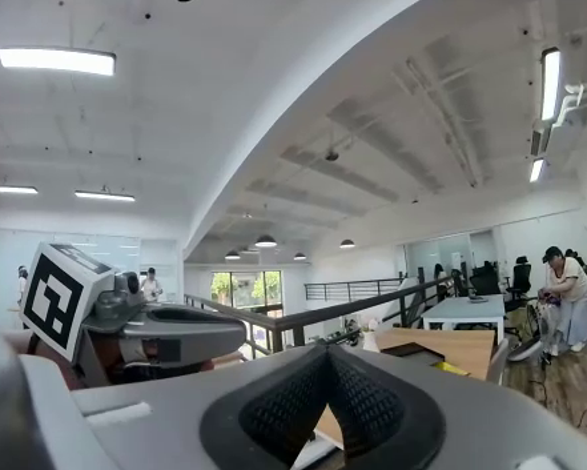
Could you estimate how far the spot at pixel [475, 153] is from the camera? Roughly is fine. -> 10 ft
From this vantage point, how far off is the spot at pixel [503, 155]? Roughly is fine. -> 9 ft
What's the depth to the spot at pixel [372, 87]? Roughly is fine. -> 7 ft
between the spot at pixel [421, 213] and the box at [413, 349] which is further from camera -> the spot at pixel [421, 213]
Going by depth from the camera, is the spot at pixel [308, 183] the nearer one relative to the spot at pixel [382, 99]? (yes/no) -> no
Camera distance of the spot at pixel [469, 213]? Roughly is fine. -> 15 ft
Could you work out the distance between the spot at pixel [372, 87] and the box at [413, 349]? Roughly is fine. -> 10 ft
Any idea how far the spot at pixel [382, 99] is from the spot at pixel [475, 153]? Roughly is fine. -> 9 ft
